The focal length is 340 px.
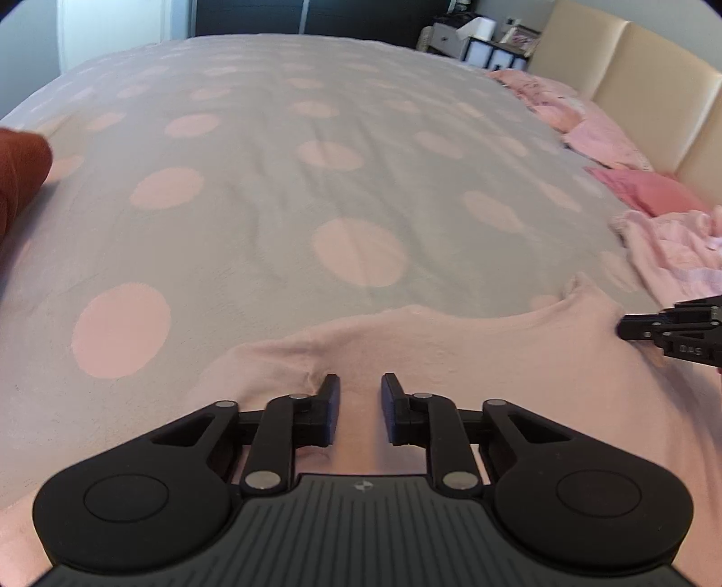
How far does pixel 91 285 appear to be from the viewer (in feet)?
0.570

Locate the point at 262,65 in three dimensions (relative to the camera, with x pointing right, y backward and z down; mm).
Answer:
(-210, -551, -489)

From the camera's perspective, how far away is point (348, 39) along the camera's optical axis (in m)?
0.944

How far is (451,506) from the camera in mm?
52

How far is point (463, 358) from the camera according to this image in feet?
0.624

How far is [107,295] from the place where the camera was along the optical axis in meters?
0.173

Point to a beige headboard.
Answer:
(631, 76)

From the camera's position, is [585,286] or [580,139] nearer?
[585,286]

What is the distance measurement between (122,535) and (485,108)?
826 millimetres

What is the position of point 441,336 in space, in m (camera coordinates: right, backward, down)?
(0.045, -0.189, 0.020)

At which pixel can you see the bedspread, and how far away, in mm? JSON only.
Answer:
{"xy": [270, 203], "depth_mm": 261}

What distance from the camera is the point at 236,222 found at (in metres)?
0.239

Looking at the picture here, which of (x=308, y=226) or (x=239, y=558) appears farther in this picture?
(x=308, y=226)

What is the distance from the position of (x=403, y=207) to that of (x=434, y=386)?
0.589ft

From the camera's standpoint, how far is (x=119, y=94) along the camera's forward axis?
39.7 centimetres

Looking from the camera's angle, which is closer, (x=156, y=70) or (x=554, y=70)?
(x=156, y=70)

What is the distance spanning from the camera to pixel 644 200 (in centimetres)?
50.8

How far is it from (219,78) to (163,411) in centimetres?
57.8

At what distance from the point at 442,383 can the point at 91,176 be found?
37.3 cm
